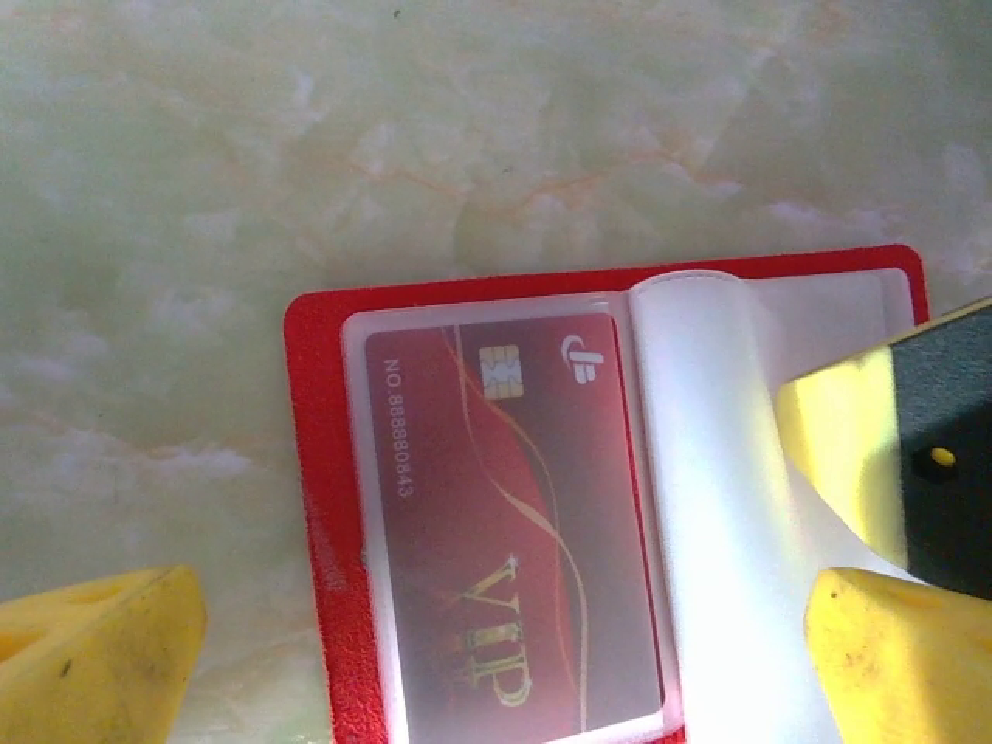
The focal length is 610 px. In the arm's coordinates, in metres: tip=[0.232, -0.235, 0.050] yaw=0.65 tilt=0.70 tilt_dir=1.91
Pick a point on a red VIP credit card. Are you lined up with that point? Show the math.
Red VIP credit card: pixel (496, 529)
Going straight down, the gripper lands at: (468, 539)
Offset right in the picture ≈ 0.007 m
Offset up in the picture ≈ 0.002 m
Picture right, in the arm's axes = (cos(yaw), sin(yaw)) = (cos(0.65), sin(0.65)) = (0.796, 0.605)
Picture up, in the arm's axes = (-sin(yaw), cos(yaw)) = (-0.605, 0.796)
Move = offset right * picture right + offset up * picture up = 0.007 * (0.796, 0.605) + 0.002 * (-0.605, 0.796) = (0.004, 0.006) m
New position = tip + move = (0.232, -0.235) + (0.004, 0.006) = (0.236, -0.229) m
Distance to move = sqrt(0.004^2 + 0.006^2) = 0.007 m
Lined up (within 0.02 m)? 0.007 < 0.02, so yes
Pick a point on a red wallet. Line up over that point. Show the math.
Red wallet: pixel (316, 512)
Going straight down, the gripper lands at: (468, 539)
Offset right in the picture ≈ -0.029 m
Offset up in the picture ≈ 0.005 m
Picture right, in the arm's axes = (cos(yaw), sin(yaw)) = (cos(0.65), sin(0.65)) = (0.796, 0.605)
Picture up, in the arm's axes = (-sin(yaw), cos(yaw)) = (-0.605, 0.796)
Move = offset right * picture right + offset up * picture up = -0.029 * (0.796, 0.605) + 0.005 * (-0.605, 0.796) = (-0.026, -0.014) m
New position = tip + move = (0.232, -0.235) + (-0.026, -0.014) = (0.206, -0.249) m
Distance to move = sqrt((-0.026)^2 + (-0.014)^2) = 0.030 m
Lined up before moving (within 0.02 m)? 0.030 >= 0.02, so no
